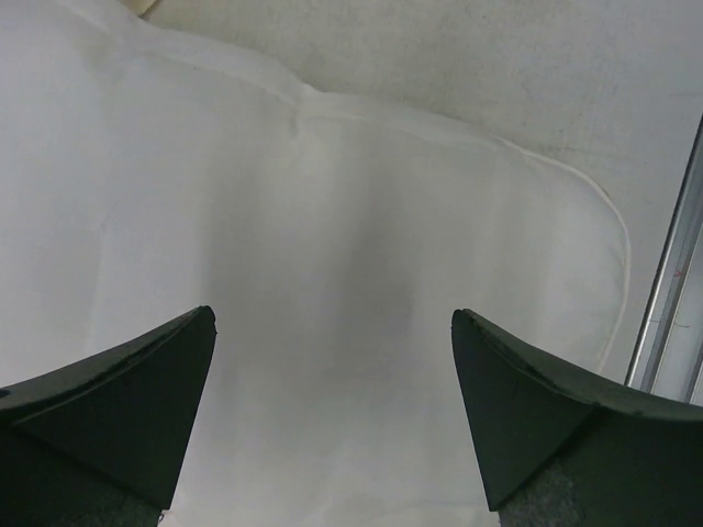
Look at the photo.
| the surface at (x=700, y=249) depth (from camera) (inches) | 11.2 |
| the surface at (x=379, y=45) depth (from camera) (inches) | 10.4 |
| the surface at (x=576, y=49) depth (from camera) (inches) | 10.5 |
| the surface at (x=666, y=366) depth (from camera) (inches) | 11.5 |
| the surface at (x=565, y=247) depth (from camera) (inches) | 7.6 |
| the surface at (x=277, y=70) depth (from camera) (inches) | 7.5 |
